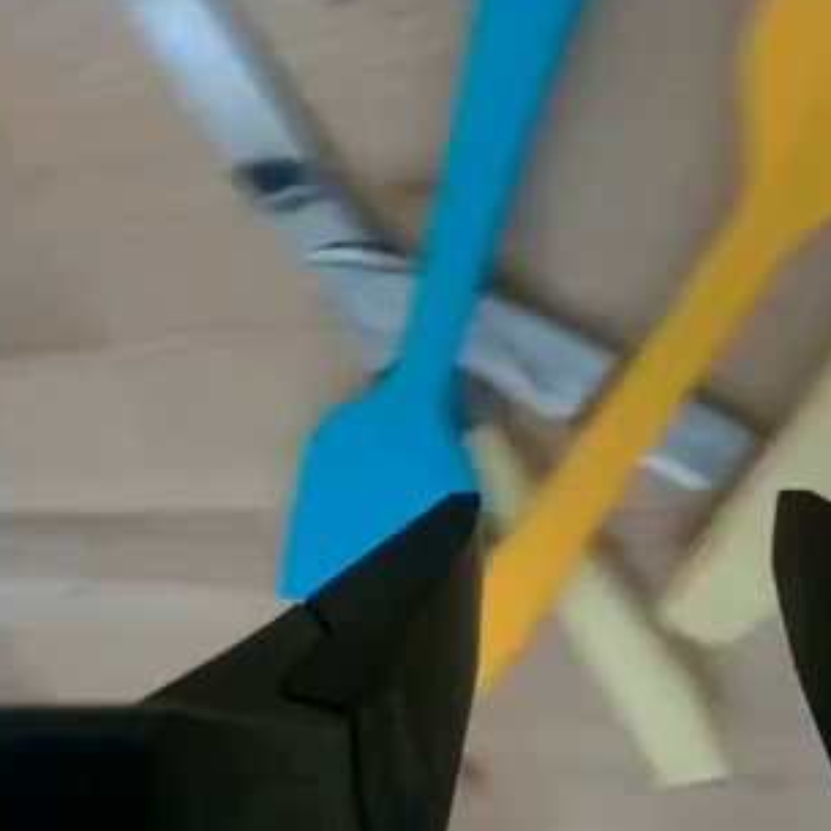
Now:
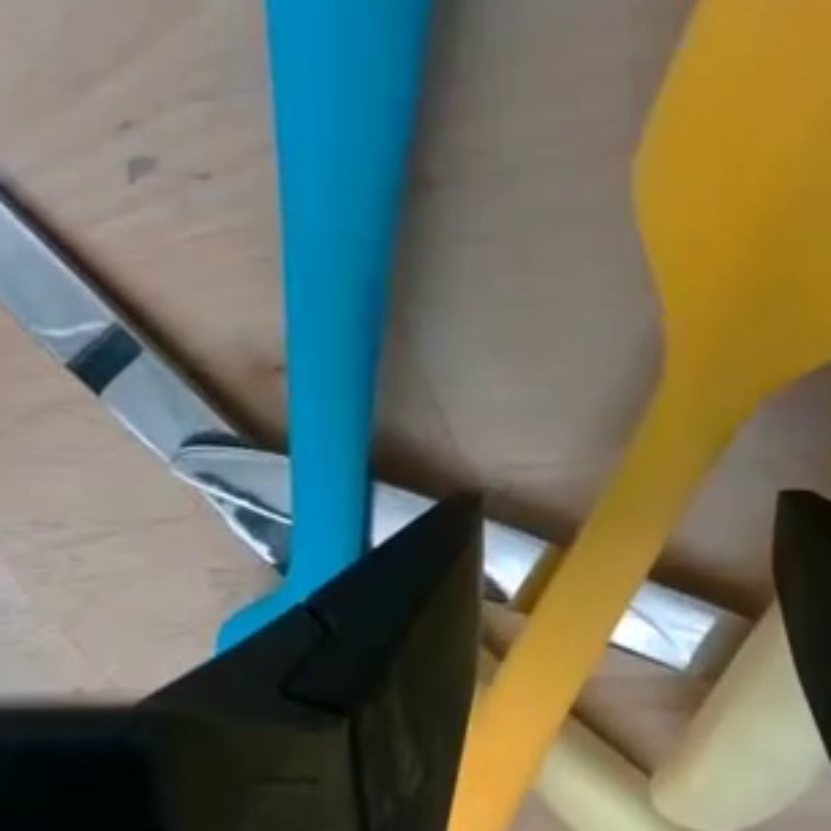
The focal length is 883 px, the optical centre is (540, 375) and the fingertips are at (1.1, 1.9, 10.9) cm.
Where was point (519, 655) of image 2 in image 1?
[560, 478]
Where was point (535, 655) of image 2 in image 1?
[573, 481]
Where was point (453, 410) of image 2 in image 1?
[550, 226]
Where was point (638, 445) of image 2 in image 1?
[698, 279]
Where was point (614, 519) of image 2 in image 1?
[663, 357]
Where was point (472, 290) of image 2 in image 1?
[591, 123]
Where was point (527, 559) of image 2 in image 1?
[590, 369]
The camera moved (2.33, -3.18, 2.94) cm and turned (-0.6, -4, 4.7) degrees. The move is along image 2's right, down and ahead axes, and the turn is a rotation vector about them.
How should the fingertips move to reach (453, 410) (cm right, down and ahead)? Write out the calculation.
Match in image 1: (550, 226)
Lens distortion: small
Without the rotation = (550, 226) rotated by (0.6, 4, -4.7) degrees = (599, 213)
Parallax in y = 213 − 410 = -197 px
Pixels from centre = 213 − 375 = -162 px
Depth = (focal length × move down − pixels from centre × move ahead) ÷ parallax = (883 × (-3.18) − (-162) × 2.94) ÷ (-197) = (-2807.94 − (-476.28)) ÷ (-197) = -2331.66 ÷ (-197) = 11.8 cm
Right of the camera = (x − centre x) × depth ÷ focal length = (453 − 540) × 11.8 ÷ 883 = -1.2 cm
Down from the camera = (y − centre y) × depth ÷ focal length = (410 − 375) × 11.8 ÷ 883 = 0.5 cm
From the fingertips = (right, down, depth) − fingertips = (-1.2, 0.5, 11.8) − (1.1, 1.9, 10.9) = (-2.3, -1.4, 0.9) cm
Is that point where the fingertips would close? maybe
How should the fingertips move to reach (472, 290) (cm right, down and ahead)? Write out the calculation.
Match in image 1: (591, 123)
Lens distortion: small
Without the rotation = (591, 123) rotated by (0.6, 4, -4.7) degrees = (632, 106)
Parallax in y = 106 − 290 = -184 px
Pixels from centre = 106 − 375 = -269 px
Depth = (focal length × move down − pixels from centre × move ahead) ÷ parallax = (883 × (-3.18) − (-269) × 2.94) ÷ (-184) = (-2807.94 − (-790.86)) ÷ (-184) = -2017.08 ÷ (-184) = 11.0 cm
Right of the camera = (x − centre x) × depth ÷ focal length = (472 − 540) × 11.0 ÷ 883 = -0.8 cm
Down from the camera = (y − centre y) × depth ÷ focal length = (290 − 375) × 11.0 ÷ 883 = -1.1 cm
From the fingertips = (right, down, depth) − fingertips = (-0.8, -1.1, 11.0) − (1.1, 1.9, 10.9) = (-1.9, -3.0, 0.1) cm
Is that point where the fingertips would close? no
